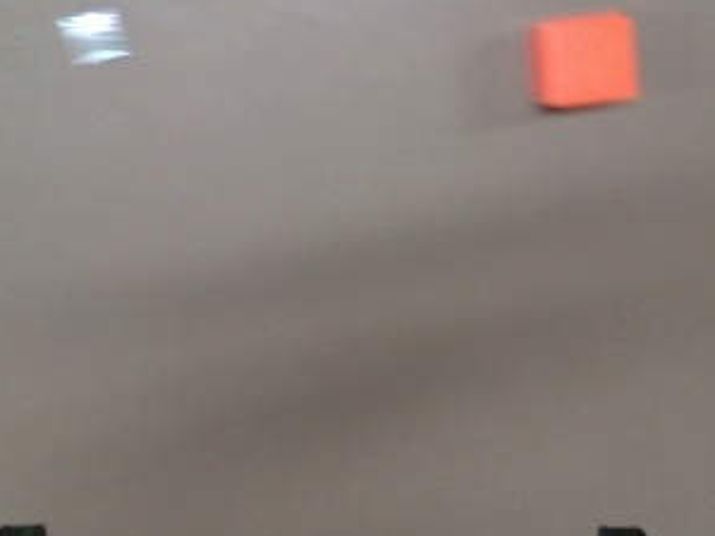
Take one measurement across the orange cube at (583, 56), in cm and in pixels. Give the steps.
Actual span ≈ 5.3 cm
Edges: (579, 14), (589, 105)
Span in pixels = √((589 - 579)² + (105 - 14)²) = 92 px
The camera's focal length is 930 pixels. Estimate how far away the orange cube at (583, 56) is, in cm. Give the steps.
Distance from the camera = focal length · actual span / span in pixels = 930 · 5.3 / 92 = 53.6 cm
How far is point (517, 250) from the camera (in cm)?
59.4
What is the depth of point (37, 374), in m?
0.582
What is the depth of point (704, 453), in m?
0.619
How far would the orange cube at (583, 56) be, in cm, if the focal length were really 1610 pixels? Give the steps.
Distance from the camera = focal length · actual span / span in pixels = 1610 · 5.3 / 92 = 92.8 cm
